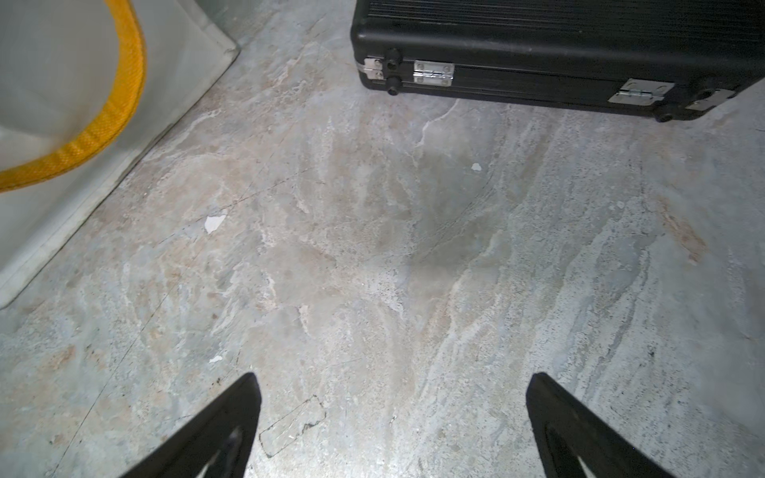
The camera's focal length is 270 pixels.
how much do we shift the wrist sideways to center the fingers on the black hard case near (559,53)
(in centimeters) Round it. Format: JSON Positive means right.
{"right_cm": 12}
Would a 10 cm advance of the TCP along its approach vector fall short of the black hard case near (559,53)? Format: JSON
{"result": true}
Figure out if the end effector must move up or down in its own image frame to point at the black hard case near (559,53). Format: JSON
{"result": "up"}
